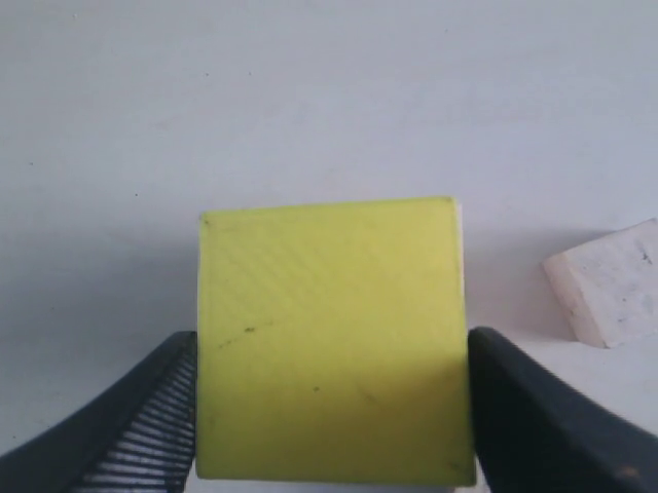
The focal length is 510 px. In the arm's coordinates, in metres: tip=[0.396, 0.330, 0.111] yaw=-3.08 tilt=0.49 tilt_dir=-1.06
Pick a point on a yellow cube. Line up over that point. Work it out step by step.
Yellow cube: at (334, 377)
Going straight down, the gripper lands at: (333, 368)
Gap right in the picture ≈ 0.002 m
Gap up in the picture ≈ 0.000 m
Picture right, in the arm's axes = (cos(yaw), sin(yaw)) = (cos(-3.08), sin(-3.08)) = (-0.998, -0.062)
Picture up, in the arm's axes = (-sin(yaw), cos(yaw)) = (0.062, -0.998)
Move = gap right · picture right + gap up · picture up = 0.002 · (-0.998, -0.062) + 0.000 · (0.062, -0.998) = (-0.002, 0.000) m
New position = tip + move = (0.396, 0.330) + (-0.002, 0.000) = (0.394, 0.330) m
Distance to move = √((-0.002)² + 0.000²) = 0.002 m
Lined up before the move (within 0.02 m)? 0.002 < 0.02, so yes
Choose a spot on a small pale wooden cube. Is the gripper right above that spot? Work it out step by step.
Small pale wooden cube: at (604, 279)
Going straight down, the gripper lands at: (333, 368)
Gap right in the picture ≈ 0.086 m
Gap up in the picture ≈ 0.021 m
Picture right, in the arm's axes = (cos(yaw), sin(yaw)) = (cos(-3.08), sin(-3.08)) = (-0.998, -0.062)
Picture up, in the arm's axes = (-sin(yaw), cos(yaw)) = (0.062, -0.998)
Move = gap right · picture right + gap up · picture up = 0.086 · (-0.998, -0.062) + 0.021 · (0.062, -0.998) = (-0.085, -0.026) m
New position = tip + move = (0.396, 0.330) + (-0.085, -0.026) = (0.311, 0.304) m
Distance to move = √((-0.085)² + (-0.026)²) = 0.089 m
Lined up (within 0.02 m)? 0.089 ≥ 0.02, so no
